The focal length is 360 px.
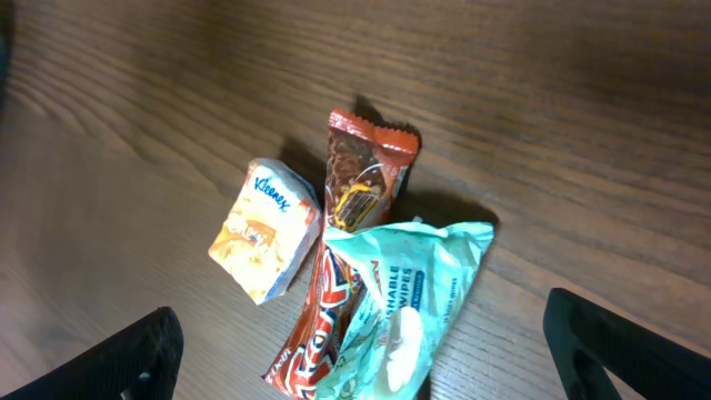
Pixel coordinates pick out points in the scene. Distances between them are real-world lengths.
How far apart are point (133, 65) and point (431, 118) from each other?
0.247 m

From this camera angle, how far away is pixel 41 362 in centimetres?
35.7

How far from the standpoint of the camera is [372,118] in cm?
21.1

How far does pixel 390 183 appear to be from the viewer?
0.192 m

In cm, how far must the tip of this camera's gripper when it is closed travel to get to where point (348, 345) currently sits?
11.2

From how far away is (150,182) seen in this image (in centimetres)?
28.7

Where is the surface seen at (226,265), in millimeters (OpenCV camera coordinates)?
(-79, 42, 225)

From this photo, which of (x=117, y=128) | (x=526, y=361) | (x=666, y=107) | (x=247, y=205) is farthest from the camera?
(x=117, y=128)

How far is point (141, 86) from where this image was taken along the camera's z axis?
11.28 inches

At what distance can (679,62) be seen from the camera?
0.155m

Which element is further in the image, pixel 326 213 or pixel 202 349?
pixel 202 349

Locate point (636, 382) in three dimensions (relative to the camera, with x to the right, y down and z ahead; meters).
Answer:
(0.050, 0.033, 0.064)

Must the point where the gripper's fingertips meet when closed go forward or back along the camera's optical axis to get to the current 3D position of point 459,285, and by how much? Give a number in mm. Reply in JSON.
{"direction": "forward", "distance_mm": 75}

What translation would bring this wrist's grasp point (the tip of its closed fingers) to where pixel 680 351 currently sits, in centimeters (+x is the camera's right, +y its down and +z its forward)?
(5.7, -0.8, -3.3)

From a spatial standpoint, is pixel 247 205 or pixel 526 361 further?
pixel 247 205

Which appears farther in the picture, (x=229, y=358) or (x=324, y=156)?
(x=229, y=358)

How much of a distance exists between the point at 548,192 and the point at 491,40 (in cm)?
8.3

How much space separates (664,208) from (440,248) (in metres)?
0.100

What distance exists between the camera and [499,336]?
0.617 feet

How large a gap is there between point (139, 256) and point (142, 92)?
13.3cm

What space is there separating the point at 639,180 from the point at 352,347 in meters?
0.159

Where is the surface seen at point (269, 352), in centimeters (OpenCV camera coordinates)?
(-5.7, 10.5, 24.6)

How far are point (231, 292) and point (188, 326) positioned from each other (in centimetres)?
5.3

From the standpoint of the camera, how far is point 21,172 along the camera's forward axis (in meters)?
0.359

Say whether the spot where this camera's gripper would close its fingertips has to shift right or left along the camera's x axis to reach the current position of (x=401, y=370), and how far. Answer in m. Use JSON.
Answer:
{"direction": "right", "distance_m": 0.023}

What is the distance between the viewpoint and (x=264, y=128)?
0.790 ft

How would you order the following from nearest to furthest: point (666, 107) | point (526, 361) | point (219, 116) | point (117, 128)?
point (666, 107)
point (526, 361)
point (219, 116)
point (117, 128)
